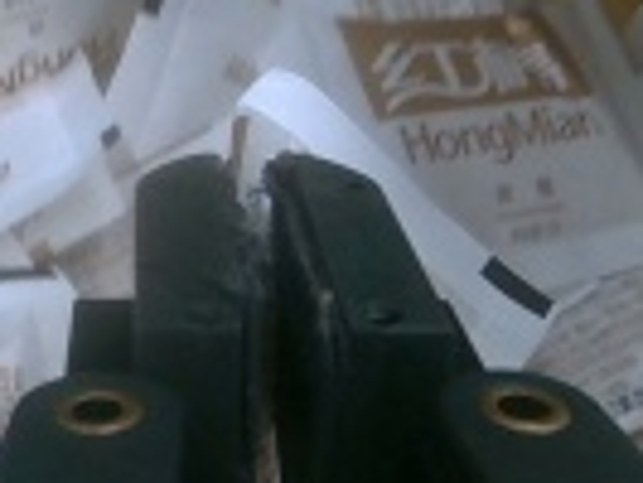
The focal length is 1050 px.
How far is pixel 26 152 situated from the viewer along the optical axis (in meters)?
0.149

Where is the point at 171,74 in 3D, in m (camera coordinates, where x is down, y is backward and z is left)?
(-0.027, -0.166, 0.024)

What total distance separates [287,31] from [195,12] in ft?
0.064

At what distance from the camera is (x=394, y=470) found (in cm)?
8.2

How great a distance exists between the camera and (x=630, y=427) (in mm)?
152

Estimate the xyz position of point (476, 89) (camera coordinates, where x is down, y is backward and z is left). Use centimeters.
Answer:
(-2.4, -16.5, -2.3)

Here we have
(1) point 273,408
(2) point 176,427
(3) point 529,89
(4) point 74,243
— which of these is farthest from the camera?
(3) point 529,89

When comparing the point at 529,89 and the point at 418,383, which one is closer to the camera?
the point at 418,383

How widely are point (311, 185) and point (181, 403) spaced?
39mm

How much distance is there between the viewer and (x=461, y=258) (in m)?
0.136

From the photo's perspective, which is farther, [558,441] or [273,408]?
[273,408]

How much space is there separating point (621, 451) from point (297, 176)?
4.9 cm

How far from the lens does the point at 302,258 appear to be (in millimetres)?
92

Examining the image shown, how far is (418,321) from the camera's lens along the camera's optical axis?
0.265 ft

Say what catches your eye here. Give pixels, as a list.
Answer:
- thin white sachet (336, 137)

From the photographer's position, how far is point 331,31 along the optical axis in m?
0.159

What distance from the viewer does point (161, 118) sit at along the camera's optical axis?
0.163 meters

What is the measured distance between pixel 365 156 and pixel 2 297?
0.050 meters
